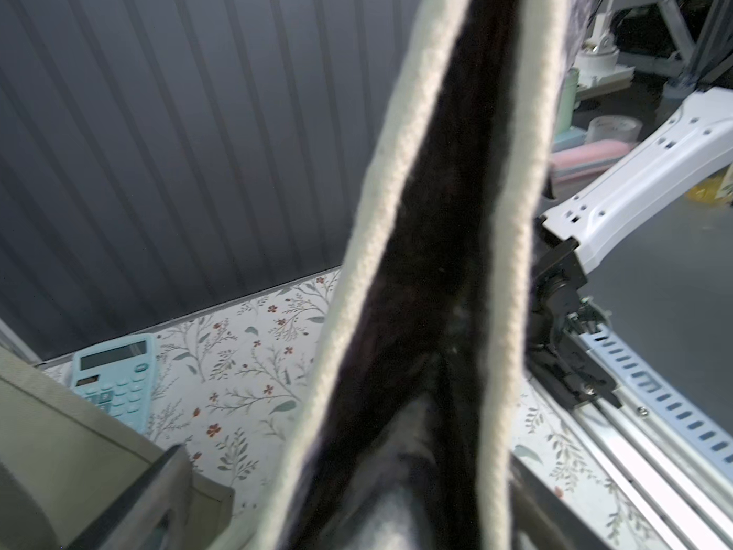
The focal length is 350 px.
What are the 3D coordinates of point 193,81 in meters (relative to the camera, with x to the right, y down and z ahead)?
(-0.236, -0.246, 0.451)

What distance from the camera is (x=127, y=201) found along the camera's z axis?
0.500 metres

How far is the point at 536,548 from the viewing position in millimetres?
75

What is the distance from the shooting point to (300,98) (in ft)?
1.692

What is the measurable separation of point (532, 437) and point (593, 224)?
22.1 centimetres

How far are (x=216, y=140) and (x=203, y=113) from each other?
3.8cm

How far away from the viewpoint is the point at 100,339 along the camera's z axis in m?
0.609

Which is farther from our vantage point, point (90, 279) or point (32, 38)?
point (90, 279)

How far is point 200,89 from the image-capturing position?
1.507 feet

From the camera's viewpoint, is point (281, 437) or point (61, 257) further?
point (61, 257)

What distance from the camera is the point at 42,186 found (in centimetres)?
44.8

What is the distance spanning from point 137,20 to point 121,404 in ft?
1.498

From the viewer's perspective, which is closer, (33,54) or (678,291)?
(33,54)

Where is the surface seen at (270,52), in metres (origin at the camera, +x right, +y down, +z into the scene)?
(-0.135, -0.289, 0.468)

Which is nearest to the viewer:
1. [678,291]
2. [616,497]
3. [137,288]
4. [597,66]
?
[616,497]

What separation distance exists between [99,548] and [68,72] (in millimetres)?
542

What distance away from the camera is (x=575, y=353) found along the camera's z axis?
1.500 ft

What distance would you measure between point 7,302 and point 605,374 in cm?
85.4

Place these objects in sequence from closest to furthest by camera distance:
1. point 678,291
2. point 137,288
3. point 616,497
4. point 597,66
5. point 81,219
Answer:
1. point 616,497
2. point 81,219
3. point 678,291
4. point 137,288
5. point 597,66

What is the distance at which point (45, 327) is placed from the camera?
1.834 ft

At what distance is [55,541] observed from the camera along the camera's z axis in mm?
184

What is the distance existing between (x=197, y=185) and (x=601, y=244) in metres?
0.536

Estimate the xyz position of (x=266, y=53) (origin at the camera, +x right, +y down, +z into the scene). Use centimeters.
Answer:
(-13.9, -28.7, 46.8)
